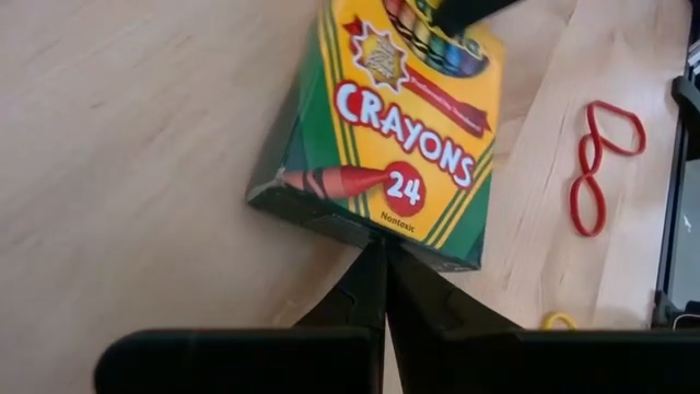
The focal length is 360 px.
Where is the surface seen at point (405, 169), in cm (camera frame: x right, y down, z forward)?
(1.5, -0.9, 10.2)

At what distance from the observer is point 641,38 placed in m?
0.300

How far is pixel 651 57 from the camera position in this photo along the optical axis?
0.303 meters

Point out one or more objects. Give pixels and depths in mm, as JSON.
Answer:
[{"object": "box", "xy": [385, 181], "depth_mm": 98}]

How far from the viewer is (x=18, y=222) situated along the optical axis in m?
0.078

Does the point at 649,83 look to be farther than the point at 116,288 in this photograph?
Yes

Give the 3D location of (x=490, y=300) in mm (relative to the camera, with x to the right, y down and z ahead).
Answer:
(57, 42, 147)

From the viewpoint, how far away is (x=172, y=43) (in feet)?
0.338

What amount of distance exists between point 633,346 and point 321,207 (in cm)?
6.9

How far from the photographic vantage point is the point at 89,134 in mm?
88

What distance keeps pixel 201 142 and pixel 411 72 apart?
6.7 centimetres

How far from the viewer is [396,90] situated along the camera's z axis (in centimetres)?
10.7

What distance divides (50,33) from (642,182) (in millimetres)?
318

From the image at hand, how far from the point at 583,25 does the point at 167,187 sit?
0.942ft

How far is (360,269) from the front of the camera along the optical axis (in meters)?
0.084

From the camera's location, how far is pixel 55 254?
0.080 meters

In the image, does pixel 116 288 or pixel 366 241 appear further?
pixel 366 241

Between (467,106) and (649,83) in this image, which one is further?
(649,83)
